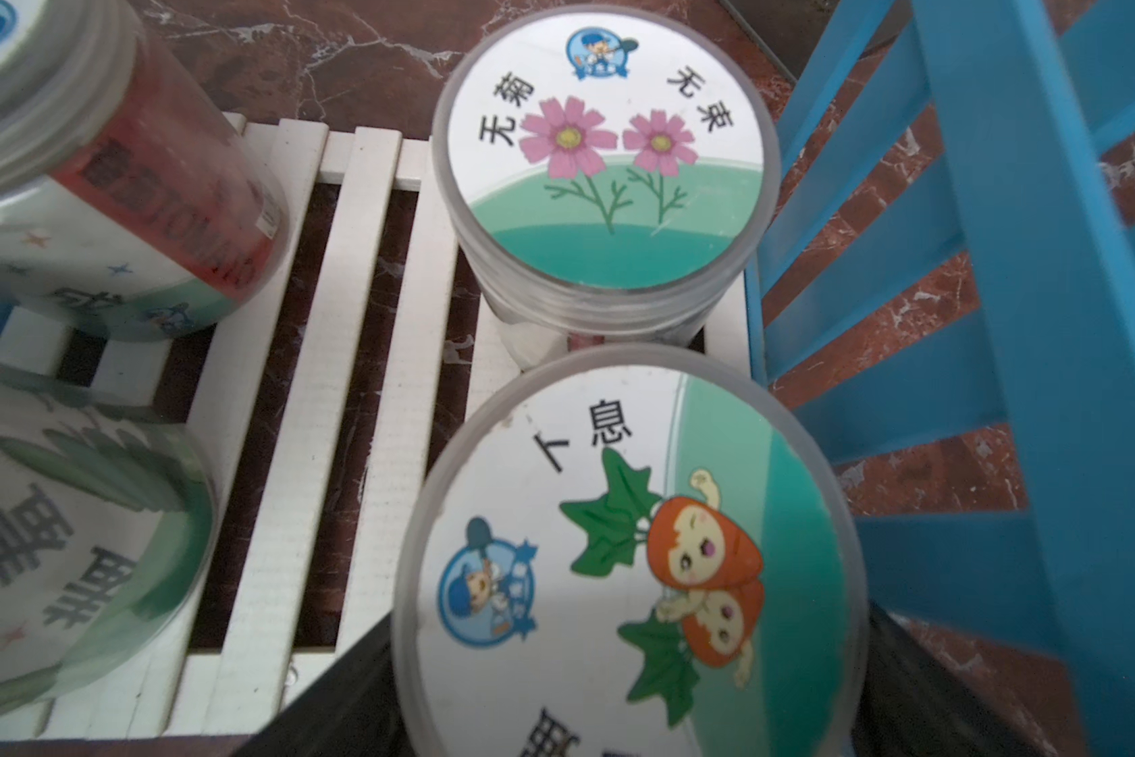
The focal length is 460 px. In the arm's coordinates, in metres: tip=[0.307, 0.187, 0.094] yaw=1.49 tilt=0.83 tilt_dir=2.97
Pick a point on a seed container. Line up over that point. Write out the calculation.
Seed container: at (625, 563)
Where the gripper would land: (636, 615)
Offset right in the picture ≈ -0.004 m
Offset up in the picture ≈ 0.011 m
Picture right, in the arm's axes = (cos(yaw), sin(yaw)) = (cos(1.49), sin(1.49)) = (0.081, 0.997)
Picture up, in the arm's axes = (-sin(yaw), cos(yaw)) = (-0.997, 0.081)
Move = offset right × picture right + offset up × picture up = -0.004 × (0.081, 0.997) + 0.011 × (-0.997, 0.081) = (-0.011, -0.003) m
New position = tip + move = (0.307, 0.187) + (-0.011, -0.003) = (0.296, 0.184) m
Distance to move = √((-0.011)² + (-0.003)²) = 0.011 m
Lined up to begin with (within 0.02 m)? 0.011 < 0.02, so yes
